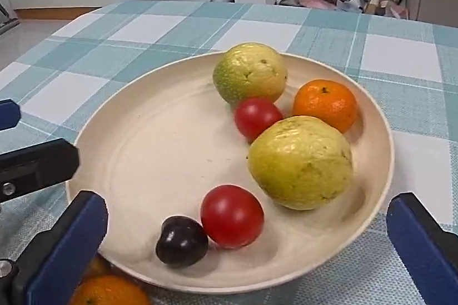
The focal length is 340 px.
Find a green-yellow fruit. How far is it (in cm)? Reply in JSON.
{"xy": [249, 73], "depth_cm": 22.2}
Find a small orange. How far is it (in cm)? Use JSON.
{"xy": [324, 105], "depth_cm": 20.2}
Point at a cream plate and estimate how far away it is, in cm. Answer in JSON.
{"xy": [143, 130], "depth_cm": 24.3}
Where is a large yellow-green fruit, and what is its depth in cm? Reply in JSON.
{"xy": [301, 161], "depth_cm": 15.1}
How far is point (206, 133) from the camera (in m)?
0.235
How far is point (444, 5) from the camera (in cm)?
74.9
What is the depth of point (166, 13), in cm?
44.3
